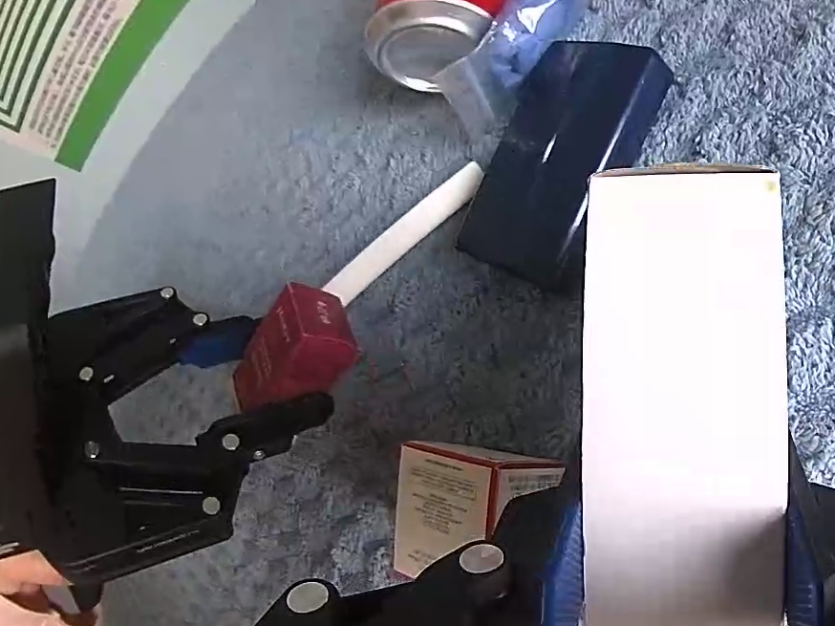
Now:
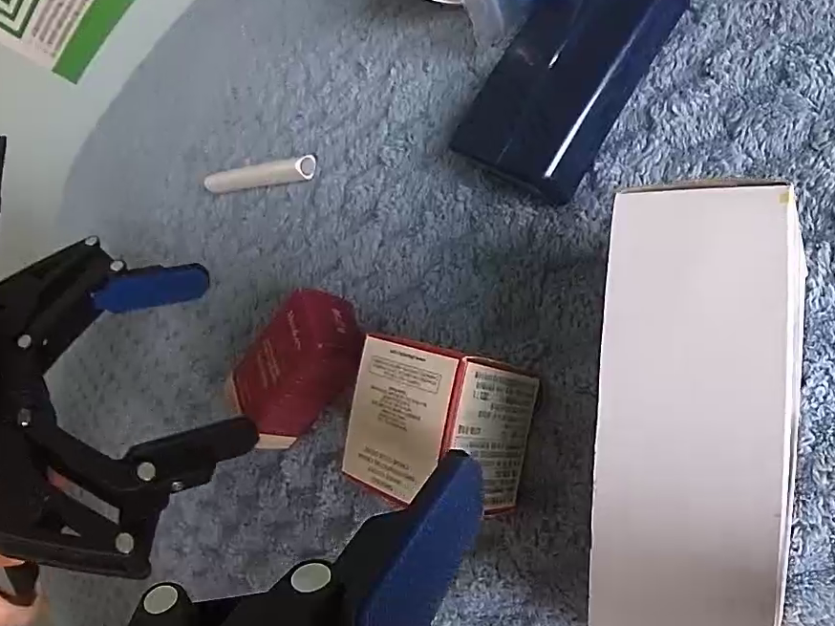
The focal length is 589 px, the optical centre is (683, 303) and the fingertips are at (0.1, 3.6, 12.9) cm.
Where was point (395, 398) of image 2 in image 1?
[436, 504]
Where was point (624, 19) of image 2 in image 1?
[611, 105]
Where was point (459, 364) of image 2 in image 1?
[493, 472]
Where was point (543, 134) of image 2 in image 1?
[546, 223]
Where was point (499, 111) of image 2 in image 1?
[502, 201]
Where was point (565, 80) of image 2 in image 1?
[561, 170]
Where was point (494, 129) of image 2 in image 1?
[499, 220]
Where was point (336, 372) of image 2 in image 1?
[376, 468]
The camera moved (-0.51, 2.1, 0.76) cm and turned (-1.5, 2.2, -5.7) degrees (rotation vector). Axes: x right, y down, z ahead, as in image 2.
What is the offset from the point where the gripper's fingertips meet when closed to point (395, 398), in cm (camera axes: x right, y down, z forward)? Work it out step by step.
Same point in image 1: (436, 504)
Lens distortion: too large to triangulate
Depth ≈ 14.5 cm
Right of the camera ≈ -7.8 cm
Down from the camera ≈ 2.6 cm
Offset = (right, down, depth) - fingertips = (-7.8, 2.6, 14.5) - (0.1, 3.6, 12.9) = (-7.9, -1.0, 1.6) cm
Would closing now pinch that exact spot? no
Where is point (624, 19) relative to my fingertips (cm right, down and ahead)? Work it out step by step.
Same point in image 1: (611, 105)
Lens distortion: too large to triangulate
Depth ≈ 18.1 cm
Right of the camera ≈ -2.0 cm
Down from the camera ≈ -9.6 cm
Offset = (right, down, depth) - fingertips = (-2.0, -9.6, 18.1) - (0.1, 3.6, 12.9) = (-2.1, -13.2, 5.2) cm
Would closing now pinch that exact spot? no
